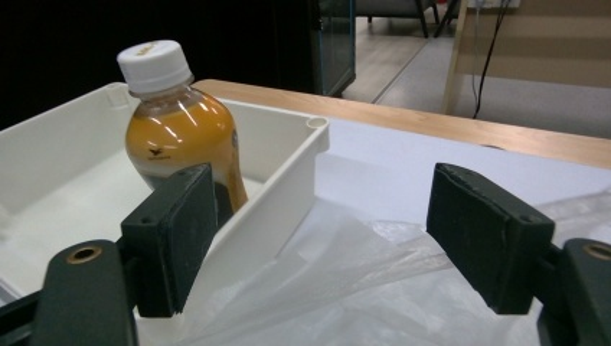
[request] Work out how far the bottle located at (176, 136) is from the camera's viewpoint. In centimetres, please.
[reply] 15.5cm
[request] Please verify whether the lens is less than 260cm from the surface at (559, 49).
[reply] Yes
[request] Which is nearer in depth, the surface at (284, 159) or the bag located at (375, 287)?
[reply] The bag located at (375, 287)
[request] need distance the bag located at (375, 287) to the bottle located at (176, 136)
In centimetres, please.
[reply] 16.3cm
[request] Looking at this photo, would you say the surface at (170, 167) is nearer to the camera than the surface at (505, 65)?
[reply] Yes
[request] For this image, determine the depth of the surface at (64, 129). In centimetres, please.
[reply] 34.0cm
